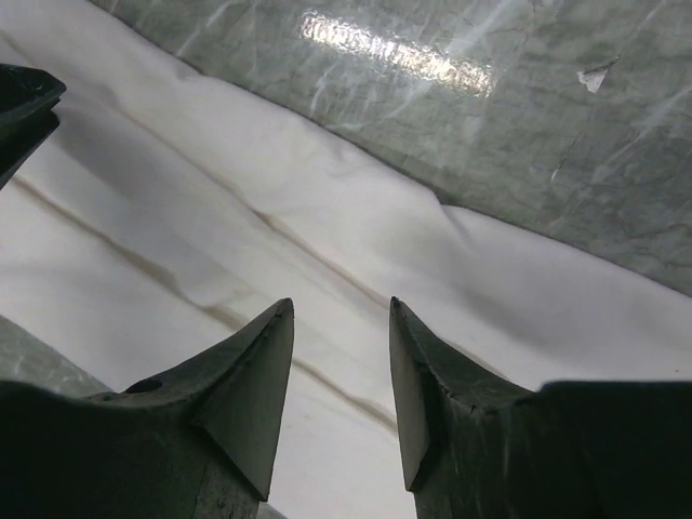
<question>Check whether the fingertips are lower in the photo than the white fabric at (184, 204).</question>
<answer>yes</answer>
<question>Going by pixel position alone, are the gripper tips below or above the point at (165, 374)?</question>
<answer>above</answer>
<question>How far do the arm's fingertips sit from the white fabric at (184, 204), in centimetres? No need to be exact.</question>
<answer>14 centimetres</answer>
